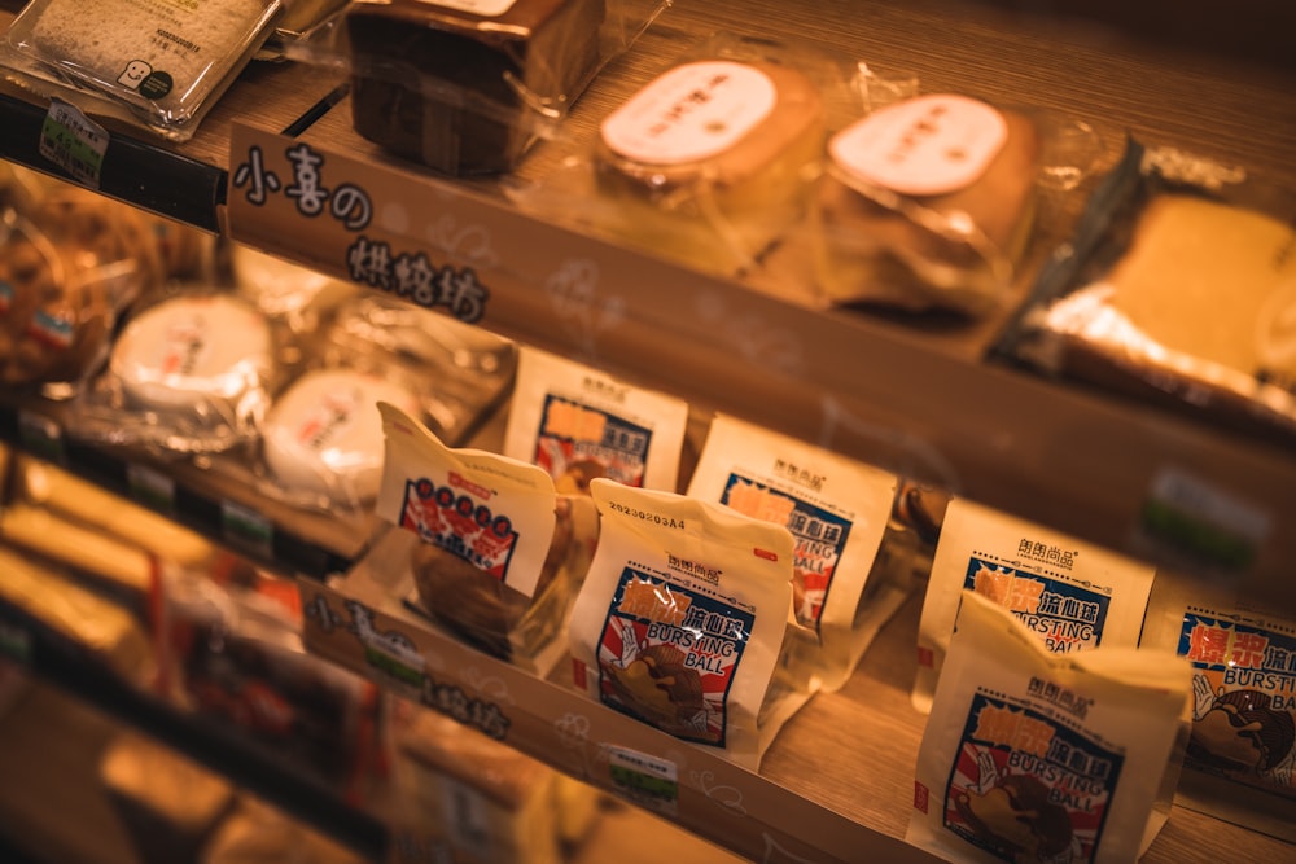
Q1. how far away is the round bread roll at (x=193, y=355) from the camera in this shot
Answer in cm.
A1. ~93.9 cm.

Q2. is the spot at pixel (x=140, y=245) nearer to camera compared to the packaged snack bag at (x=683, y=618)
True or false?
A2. False.

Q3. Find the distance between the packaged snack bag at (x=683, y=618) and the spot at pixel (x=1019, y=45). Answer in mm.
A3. ~297 mm.

